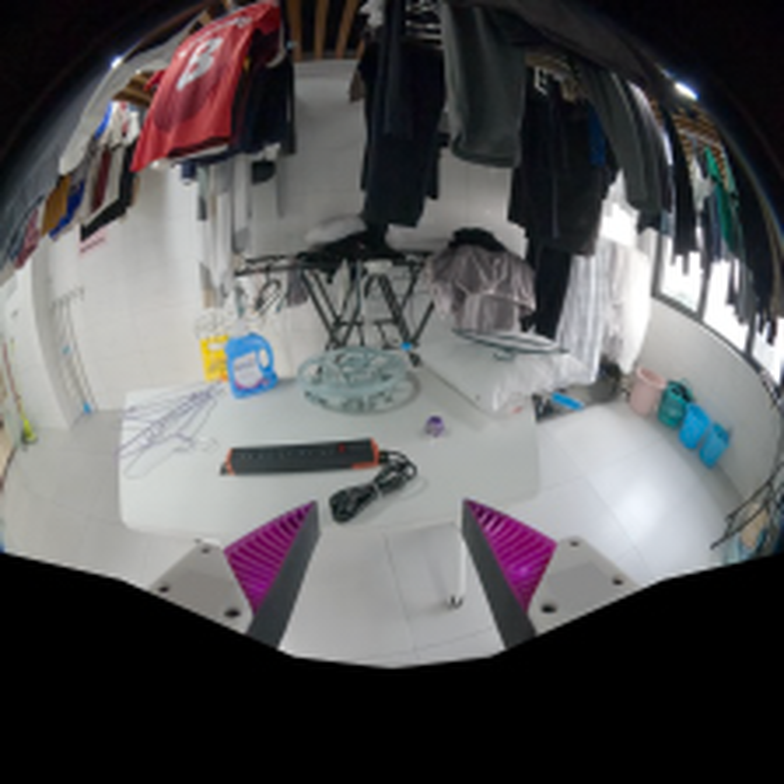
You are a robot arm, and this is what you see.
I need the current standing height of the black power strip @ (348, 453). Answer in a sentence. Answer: As it sits, the black power strip @ (348, 453) is 1.7 inches tall.
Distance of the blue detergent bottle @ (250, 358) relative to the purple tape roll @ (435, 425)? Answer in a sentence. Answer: In the real scene, the purple tape roll @ (435, 425) and the blue detergent bottle @ (250, 358) are separated by 21.9 inches, point to point.
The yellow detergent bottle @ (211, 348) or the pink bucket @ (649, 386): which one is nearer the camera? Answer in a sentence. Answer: Between the yellow detergent bottle @ (211, 348) and the pink bucket @ (649, 386), the one more in the foreground is the yellow detergent bottle.
